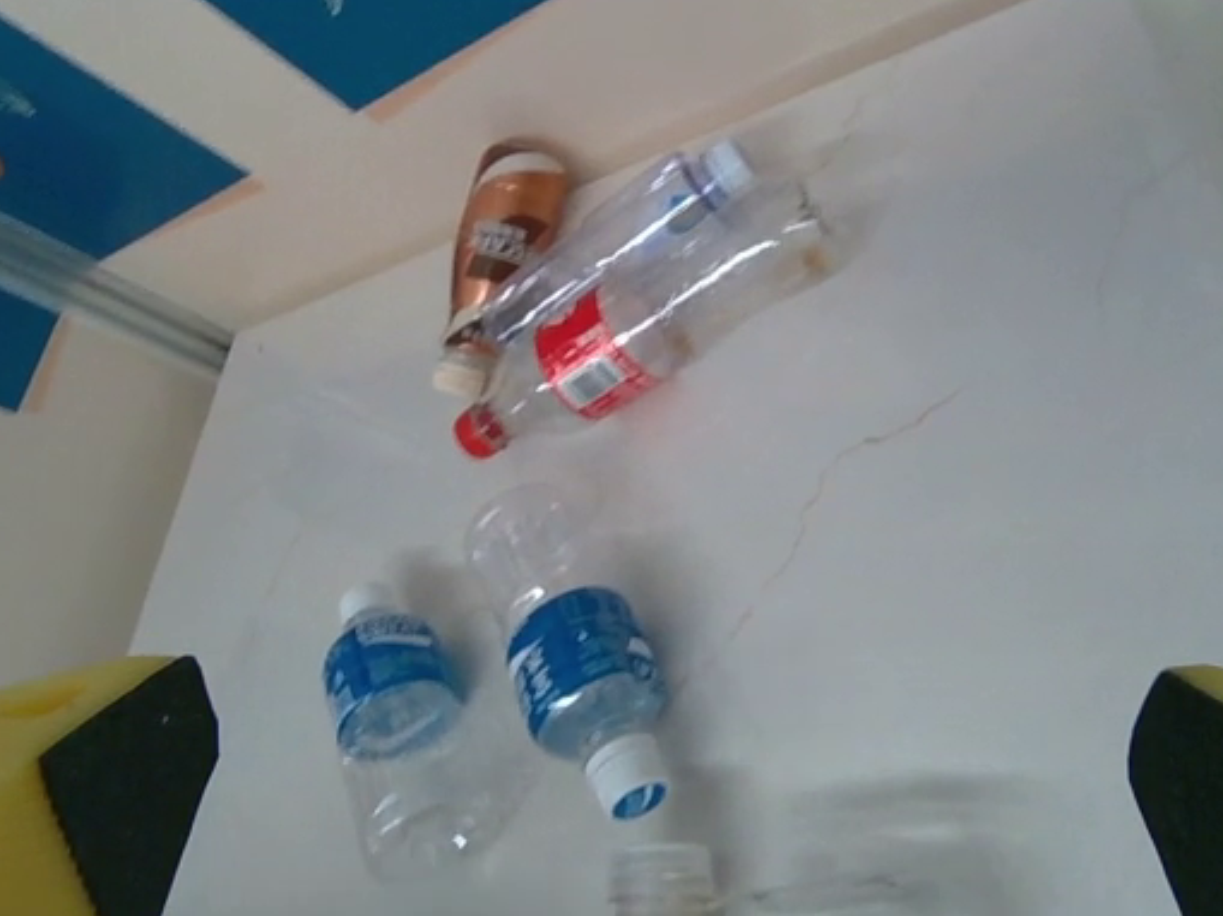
required jaw opening for the white cap at (x=628, y=777): 0.029 meters
required jaw opening for the white-capped bottle at (x=585, y=674): 0.062 meters
depth of the white cap at (x=628, y=777): 0.377 meters
